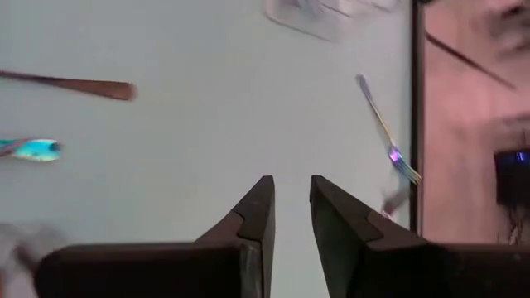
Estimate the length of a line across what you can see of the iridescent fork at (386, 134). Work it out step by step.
Real span ≈ 20.0 cm
Edges: (358, 83), (413, 182)
Span in the image = √((413 − 358)² + (182 − 83)²) = 113 px
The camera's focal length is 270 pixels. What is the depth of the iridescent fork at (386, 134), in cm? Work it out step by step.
Depth = focal length × real span / span in the image = 270 × 20.0 / 113 = 47.8 cm
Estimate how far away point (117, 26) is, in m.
0.29
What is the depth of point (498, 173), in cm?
228.1
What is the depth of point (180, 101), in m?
0.32
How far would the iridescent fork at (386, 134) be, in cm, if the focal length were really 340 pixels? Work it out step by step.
Depth = focal length × real span / span in the image = 340 × 20.0 / 113 = 60.2 cm
